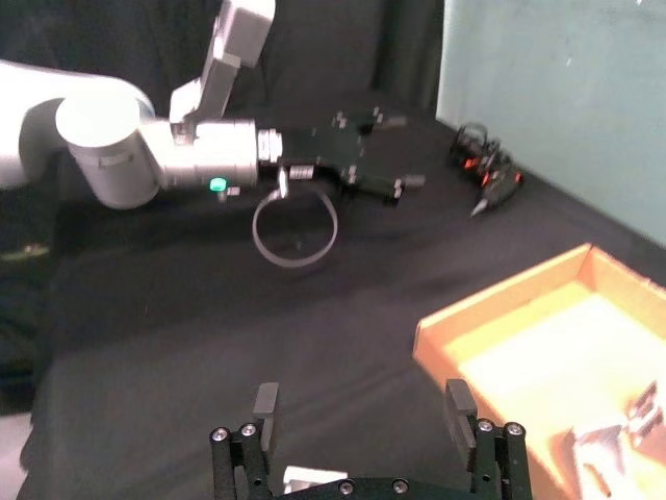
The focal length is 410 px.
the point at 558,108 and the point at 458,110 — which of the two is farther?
the point at 458,110

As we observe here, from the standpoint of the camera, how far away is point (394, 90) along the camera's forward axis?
100.2 centimetres

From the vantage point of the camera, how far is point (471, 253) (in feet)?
1.441

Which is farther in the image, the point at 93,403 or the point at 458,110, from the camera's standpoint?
the point at 458,110

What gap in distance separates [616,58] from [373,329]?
2.222ft

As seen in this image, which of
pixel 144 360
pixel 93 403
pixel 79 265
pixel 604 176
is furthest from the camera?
pixel 604 176

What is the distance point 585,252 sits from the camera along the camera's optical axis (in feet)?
1.262

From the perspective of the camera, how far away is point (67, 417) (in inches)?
11.67

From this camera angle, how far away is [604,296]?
0.384 m

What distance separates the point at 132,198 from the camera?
0.349 metres

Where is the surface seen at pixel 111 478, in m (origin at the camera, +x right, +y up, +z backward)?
(-0.144, -0.149, -0.265)

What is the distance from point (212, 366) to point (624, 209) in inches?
30.55

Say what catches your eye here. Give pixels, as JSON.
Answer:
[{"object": "angle iron", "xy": [313, 480]}]

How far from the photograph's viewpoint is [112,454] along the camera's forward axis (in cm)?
27.6

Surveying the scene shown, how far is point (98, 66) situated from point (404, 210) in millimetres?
629

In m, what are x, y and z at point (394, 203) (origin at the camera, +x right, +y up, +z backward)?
(0.056, 0.042, -0.369)

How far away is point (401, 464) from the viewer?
0.273 m

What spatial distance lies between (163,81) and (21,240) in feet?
1.538
